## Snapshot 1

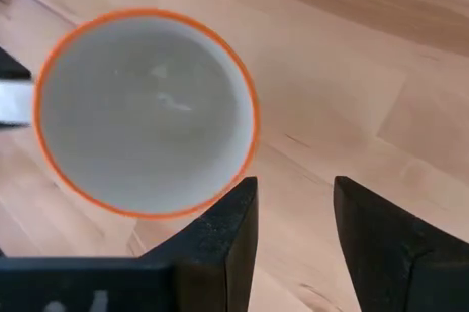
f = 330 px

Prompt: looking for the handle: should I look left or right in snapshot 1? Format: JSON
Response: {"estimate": "left"}

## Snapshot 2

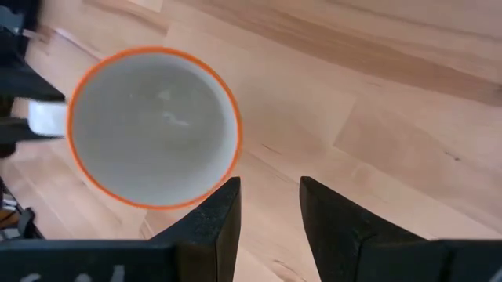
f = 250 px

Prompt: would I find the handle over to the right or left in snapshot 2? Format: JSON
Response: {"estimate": "left"}

